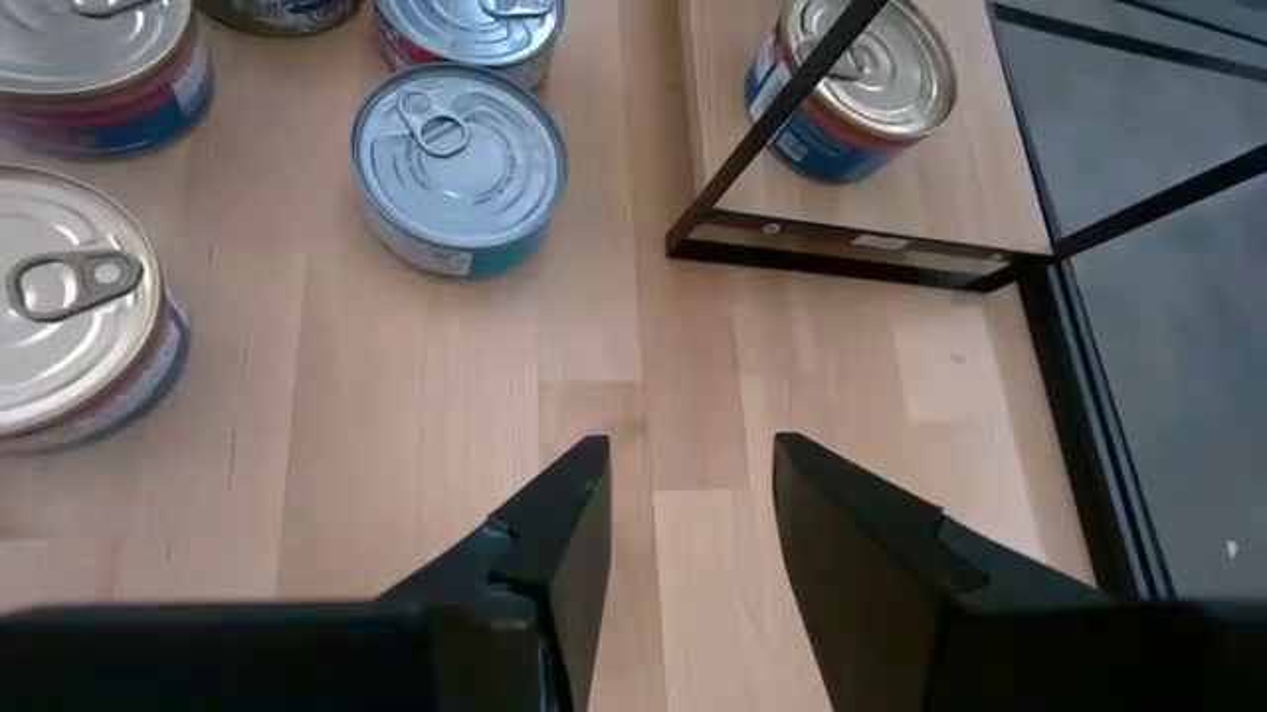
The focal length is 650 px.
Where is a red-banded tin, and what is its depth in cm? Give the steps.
Position in the image: (94, 327)
Edges: (95, 190), (95, 438)
Size in the image = 438 − 190 = 248 px
Actual size ≈ 7.9 cm
Depth = focal length × actual size ÷ size in the image = 650 × 7.9 ÷ 248 = 20.7 cm
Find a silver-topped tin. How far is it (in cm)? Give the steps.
Position in the image: (495, 36)
Edges: (381, 44), (553, 44)
Size in the image = 553 − 381 = 172 px
Actual size ≈ 7.6 cm
Depth = focal length × actual size ÷ size in the image = 650 × 7.6 ÷ 172 = 28.7 cm
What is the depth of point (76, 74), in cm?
21.3
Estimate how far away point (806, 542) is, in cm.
9.1
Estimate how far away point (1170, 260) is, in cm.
182.6
